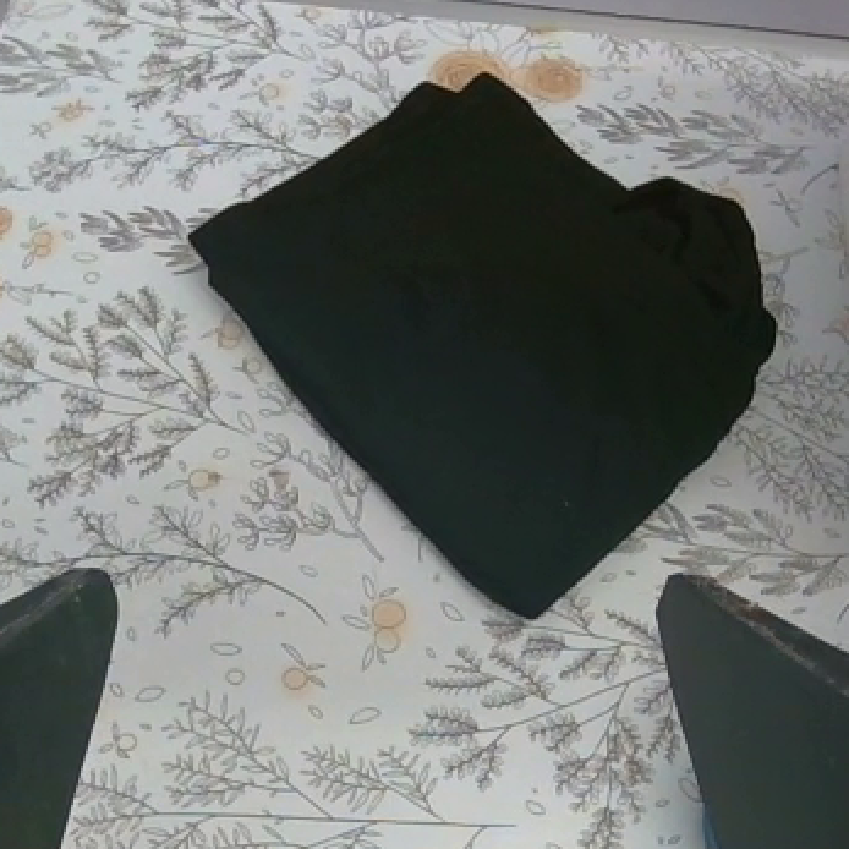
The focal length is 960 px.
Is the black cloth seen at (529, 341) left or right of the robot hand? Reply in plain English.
With respect to the fingers, the black cloth seen at (529, 341) is located on the right.
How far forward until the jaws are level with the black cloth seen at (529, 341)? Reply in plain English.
The black cloth seen at (529, 341) lies ahead of the gripper tips, along the gripper axis, by 0.211 meters.
